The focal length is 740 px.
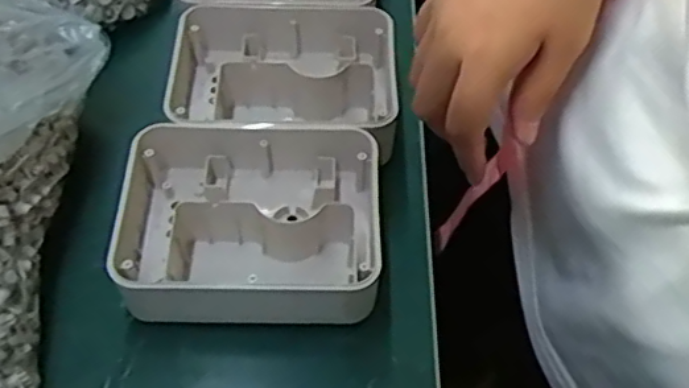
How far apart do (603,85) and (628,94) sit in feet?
0.054

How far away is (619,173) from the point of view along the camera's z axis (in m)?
0.305

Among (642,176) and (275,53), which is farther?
(275,53)

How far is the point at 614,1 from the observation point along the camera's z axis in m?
0.309

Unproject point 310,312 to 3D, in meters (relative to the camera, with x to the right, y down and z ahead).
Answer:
(-0.017, 0.059, 0.369)

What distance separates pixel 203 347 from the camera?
1.184 ft

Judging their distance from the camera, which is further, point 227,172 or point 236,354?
point 227,172

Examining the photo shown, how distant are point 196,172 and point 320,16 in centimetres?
12.5

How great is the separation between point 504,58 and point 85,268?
23.1 centimetres

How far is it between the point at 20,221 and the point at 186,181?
0.091m

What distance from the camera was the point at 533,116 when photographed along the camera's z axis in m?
0.333

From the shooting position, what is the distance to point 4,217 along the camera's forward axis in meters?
0.339

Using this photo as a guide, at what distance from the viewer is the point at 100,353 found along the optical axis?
1.163 ft

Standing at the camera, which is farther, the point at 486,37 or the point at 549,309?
the point at 549,309

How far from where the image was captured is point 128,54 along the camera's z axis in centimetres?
48.7

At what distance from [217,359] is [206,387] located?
0.047 feet

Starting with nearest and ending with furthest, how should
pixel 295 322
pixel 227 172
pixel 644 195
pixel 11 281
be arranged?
pixel 644 195 → pixel 11 281 → pixel 295 322 → pixel 227 172

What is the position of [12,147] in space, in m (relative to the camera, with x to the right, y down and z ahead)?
(-0.152, -0.021, 0.337)

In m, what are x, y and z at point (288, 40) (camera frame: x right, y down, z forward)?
(-0.036, -0.098, 0.467)

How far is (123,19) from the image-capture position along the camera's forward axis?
18.98 inches

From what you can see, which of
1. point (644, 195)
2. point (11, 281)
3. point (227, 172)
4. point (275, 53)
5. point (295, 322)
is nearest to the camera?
point (644, 195)

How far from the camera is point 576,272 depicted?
36.4cm

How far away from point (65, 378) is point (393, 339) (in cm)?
15.8
